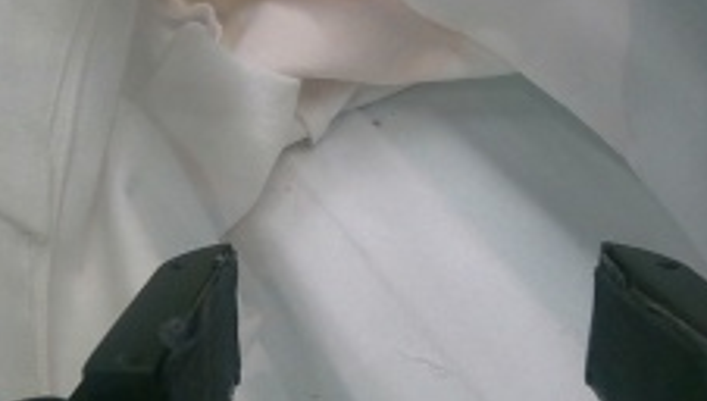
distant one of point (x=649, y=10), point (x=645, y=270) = point (x=649, y=10)
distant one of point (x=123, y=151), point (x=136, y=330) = point (x=123, y=151)
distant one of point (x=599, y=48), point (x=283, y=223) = point (x=283, y=223)
